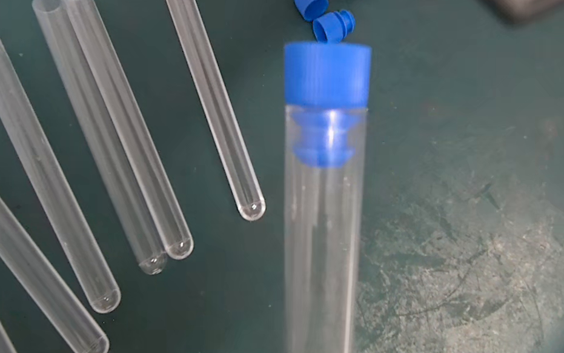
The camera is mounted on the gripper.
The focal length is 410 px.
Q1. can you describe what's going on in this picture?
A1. a clear tube with a blue stopper is up close to the camera, over a dark green surface. more clear tubes without stoppers lie on the left, and a couple of loose blue stoppers are near the top. the surface looks scuffed on the right side.

Q2. In this photo, does pixel (237,251) lie less than 90 mm from the point the shot was taken from?
A2. No.

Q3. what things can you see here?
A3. there are several clear tubes, some blue stoppers and a worn surface under them.

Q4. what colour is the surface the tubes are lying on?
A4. dark green

Q5. Between the bare tubes @ (42,171) and pixel (483,228), what's the distance?
A5. 228 mm.

Q6. From the viewpoint of this shot, is the blue stopper @ (328,74) under 40 mm away?
A6. No.

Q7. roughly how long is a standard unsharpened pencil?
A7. it's about 19 cm long, or around 7.5 inches.

Q8. What's the length of the vector from the blue stopper @ (328,74) to pixel (237,251)?
A8. 148 mm.

